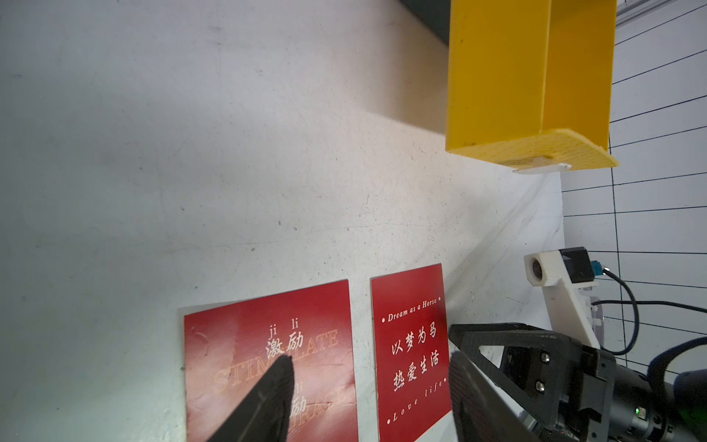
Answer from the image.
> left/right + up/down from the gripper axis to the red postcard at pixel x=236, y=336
left 2.6 inches, down 0.9 inches
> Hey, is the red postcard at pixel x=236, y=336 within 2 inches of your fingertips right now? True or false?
false
